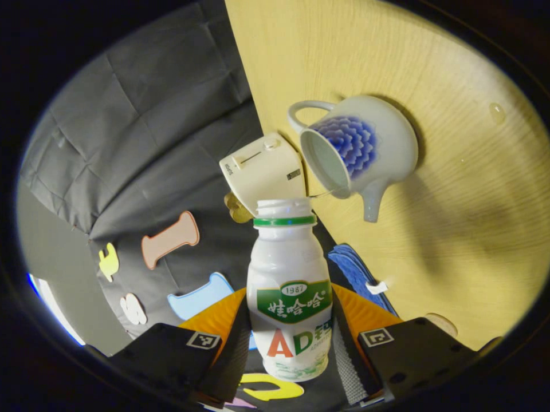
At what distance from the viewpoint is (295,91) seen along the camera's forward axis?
21.1cm

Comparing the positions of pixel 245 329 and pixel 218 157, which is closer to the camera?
pixel 245 329

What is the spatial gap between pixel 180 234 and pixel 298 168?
1.705ft

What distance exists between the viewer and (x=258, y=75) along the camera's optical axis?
276mm

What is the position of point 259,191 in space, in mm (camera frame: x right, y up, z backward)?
(-34, 34, -389)

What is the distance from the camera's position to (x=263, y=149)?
37.7 centimetres

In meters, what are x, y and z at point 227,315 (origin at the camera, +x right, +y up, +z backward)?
(-0.030, -0.076, -0.091)

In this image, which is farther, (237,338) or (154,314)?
(154,314)

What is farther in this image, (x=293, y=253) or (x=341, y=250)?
(x=341, y=250)

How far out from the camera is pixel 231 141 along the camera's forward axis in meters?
0.671

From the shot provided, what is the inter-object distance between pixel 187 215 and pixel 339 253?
0.554 m

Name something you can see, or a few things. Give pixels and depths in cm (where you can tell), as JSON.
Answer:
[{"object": "white teapot", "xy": [360, 151]}, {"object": "wooden table", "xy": [463, 217]}, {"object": "white water bottle", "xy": [289, 286]}, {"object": "blue cloth", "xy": [357, 271], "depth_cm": 40.9}, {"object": "tan round disc", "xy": [442, 324]}]

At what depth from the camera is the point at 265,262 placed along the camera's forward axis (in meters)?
0.101

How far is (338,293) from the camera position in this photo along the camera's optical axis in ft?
0.370

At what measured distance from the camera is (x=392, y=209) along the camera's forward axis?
0.181 m

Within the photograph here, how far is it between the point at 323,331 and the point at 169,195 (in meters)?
0.774

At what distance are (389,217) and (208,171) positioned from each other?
2.154ft

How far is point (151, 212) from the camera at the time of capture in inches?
26.30
